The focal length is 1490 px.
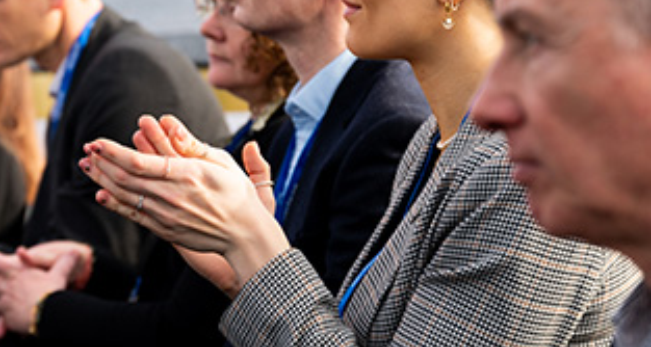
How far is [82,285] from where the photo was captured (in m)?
3.04

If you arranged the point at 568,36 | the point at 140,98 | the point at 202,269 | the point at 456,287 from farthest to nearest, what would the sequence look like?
the point at 140,98, the point at 202,269, the point at 456,287, the point at 568,36

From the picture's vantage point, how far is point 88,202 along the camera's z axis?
3.14 metres

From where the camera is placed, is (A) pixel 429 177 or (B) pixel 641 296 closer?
(B) pixel 641 296

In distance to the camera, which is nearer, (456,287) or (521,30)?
(521,30)

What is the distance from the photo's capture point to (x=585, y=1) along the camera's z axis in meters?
1.09

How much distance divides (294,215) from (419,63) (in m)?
0.39

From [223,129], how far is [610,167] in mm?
2189

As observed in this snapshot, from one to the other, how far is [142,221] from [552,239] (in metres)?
0.53

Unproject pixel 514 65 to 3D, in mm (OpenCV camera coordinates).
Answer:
(146, -84, 1168)

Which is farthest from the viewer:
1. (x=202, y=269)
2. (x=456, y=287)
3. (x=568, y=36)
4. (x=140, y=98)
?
(x=140, y=98)

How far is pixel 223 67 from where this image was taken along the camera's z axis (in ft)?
9.86

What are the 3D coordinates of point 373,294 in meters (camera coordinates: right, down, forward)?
(0.06, 0.15, 1.83)

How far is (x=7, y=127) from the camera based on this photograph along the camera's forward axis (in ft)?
13.3

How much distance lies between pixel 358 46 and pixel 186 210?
1.27 feet

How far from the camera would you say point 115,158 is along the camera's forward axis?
71.6 inches

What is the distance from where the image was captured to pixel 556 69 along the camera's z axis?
111 centimetres

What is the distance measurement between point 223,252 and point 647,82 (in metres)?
0.86

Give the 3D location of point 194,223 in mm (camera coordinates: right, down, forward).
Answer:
(-160, 61, 1818)

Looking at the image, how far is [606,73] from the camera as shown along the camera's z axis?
1.08 m

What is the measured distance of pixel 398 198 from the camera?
77.2 inches

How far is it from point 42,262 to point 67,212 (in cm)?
20

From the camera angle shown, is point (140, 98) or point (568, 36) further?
point (140, 98)
